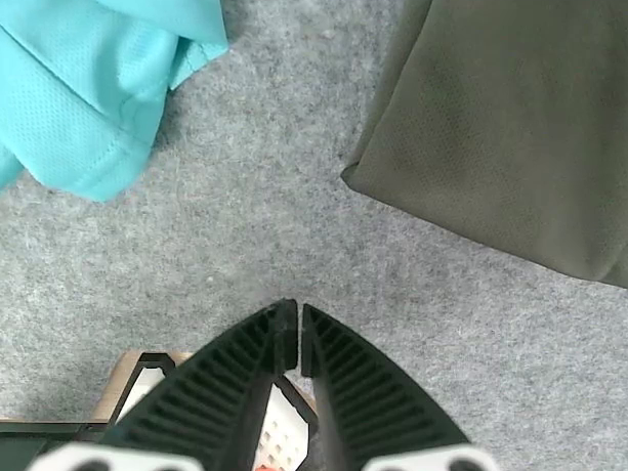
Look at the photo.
Q1. From where this photo was taken, how far away is the surface at (530, 373)?
A1. Roughly 24.5 cm

Q2. Estimate how far from the lens the surface at (183, 383) is.
A2. Roughly 9.6 cm

Q3. How much distance separates the camera from the surface at (88, 148)?
A3. Roughly 16.4 cm

Q4. Compute the depth of the surface at (611, 203) in camera coordinates.
A4. Roughly 16.3 cm

